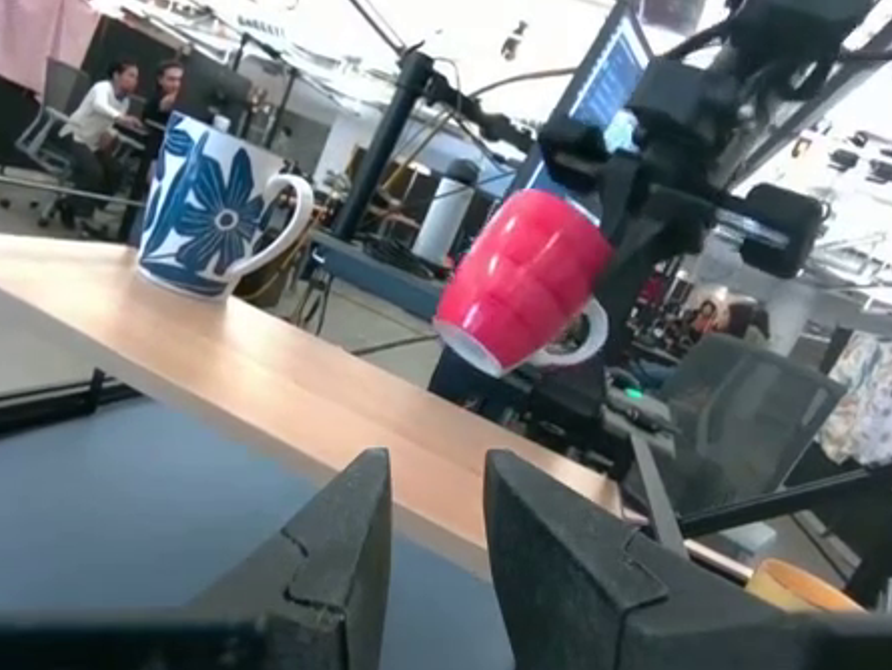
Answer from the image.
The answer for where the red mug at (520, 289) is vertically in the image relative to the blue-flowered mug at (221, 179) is down.
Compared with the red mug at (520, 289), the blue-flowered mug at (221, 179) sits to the left in the photo.
